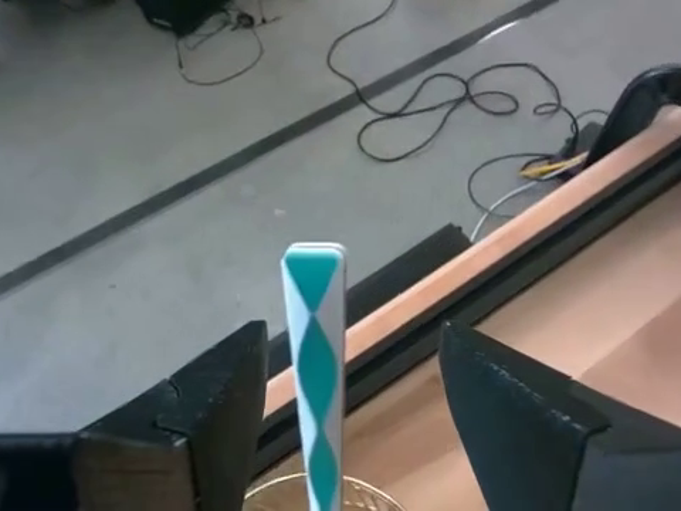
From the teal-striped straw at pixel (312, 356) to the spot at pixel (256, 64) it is 78.2 in.
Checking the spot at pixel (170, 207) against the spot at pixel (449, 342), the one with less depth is the spot at pixel (449, 342).
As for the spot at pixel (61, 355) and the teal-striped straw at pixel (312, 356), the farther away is the spot at pixel (61, 355).
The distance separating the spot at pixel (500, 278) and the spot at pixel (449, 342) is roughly 7.2 in.
